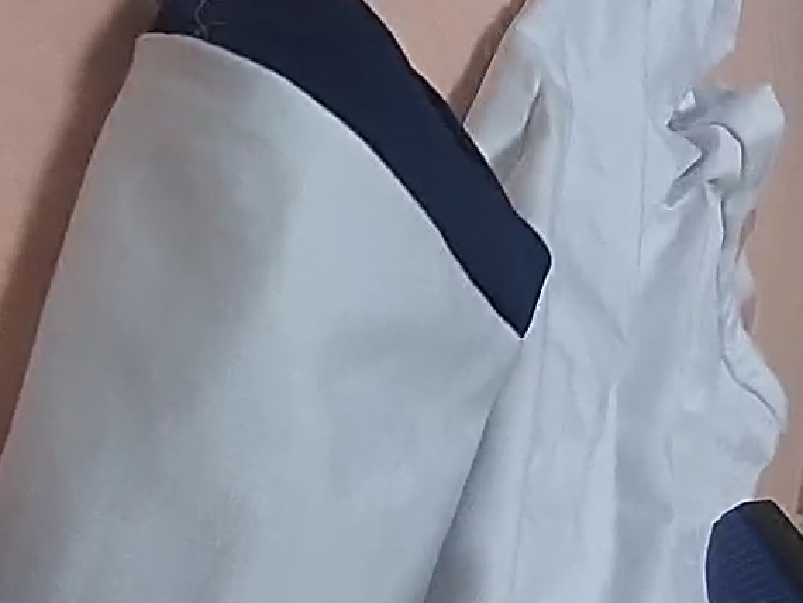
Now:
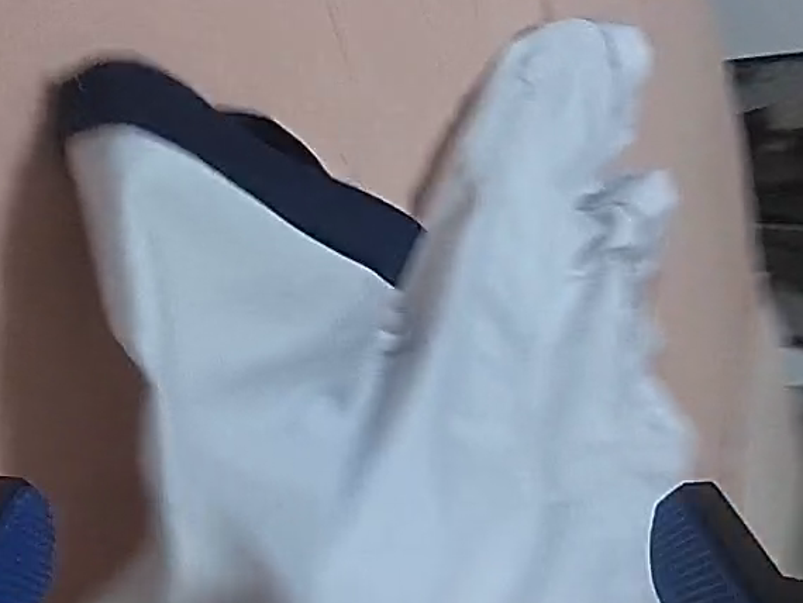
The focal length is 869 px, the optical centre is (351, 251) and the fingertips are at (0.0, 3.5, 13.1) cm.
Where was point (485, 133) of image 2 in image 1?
[551, 25]
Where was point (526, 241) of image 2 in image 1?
[608, 166]
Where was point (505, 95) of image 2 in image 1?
out of view
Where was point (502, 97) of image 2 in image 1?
out of view
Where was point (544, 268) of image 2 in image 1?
[632, 200]
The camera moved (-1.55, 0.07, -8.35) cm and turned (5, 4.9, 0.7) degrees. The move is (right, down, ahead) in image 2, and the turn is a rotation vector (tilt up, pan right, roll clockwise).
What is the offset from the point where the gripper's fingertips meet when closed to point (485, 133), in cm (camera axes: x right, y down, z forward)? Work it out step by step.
Match in image 1: (551, 25)
Lens distortion: too large to triangulate
Estimated depth: about 30.9 cm
Right of the camera = (x - centre x) * depth / focal length = (485 - 351) * 30.9 / 869 = 4.8 cm
Down from the camera = (y - centre y) * depth / focal length = (133 - 251) * 30.9 / 869 = -4.2 cm
From the fingertips = (right, down, depth) - fingertips = (4.8, -4.2, 30.9) - (0.0, 3.5, 13.1) = (4.8, -7.7, 17.8) cm
Would the fingertips close on that exact spot? no
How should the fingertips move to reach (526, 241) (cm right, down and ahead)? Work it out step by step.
Match in image 1: (608, 166)
Lens distortion: small
Corrected for the turn = (608, 166) rotated by (-5, -4.9, -0.7) degrees = (527, 241)
Parallax in x = 527 - 526 = 1 px, too small to triangulate
Estimated depth: about 30.6 cm
Right of the camera = (x - centre x) * depth / focal length = (526 - 351) * 30.6 / 869 = 6.2 cm
Down from the camera = (y - centre y) * depth / focal length = (241 - 251) * 30.6 / 869 = -0.4 cm
From the fingertips = (right, down, depth) - fingertips = (6.2, -0.4, 30.6) - (0.0, 3.5, 13.1) = (6.2, -3.9, 17.5) cm
Would the fingertips close on that exact spot? no
